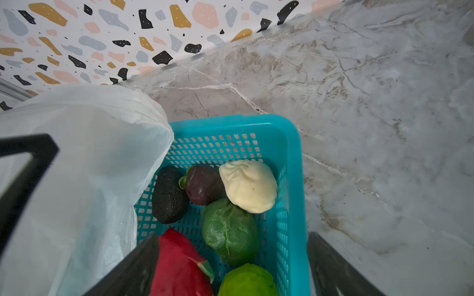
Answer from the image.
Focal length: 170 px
If the gripper swept sideways toward the dark avocado @ (168,195), which of its sides, left or right, would the gripper reach first, as seen from the camera? right
Which direction in the camera image, right or left, would you advise sending the gripper so it ends up nearer the dark avocado @ (168,195)? left
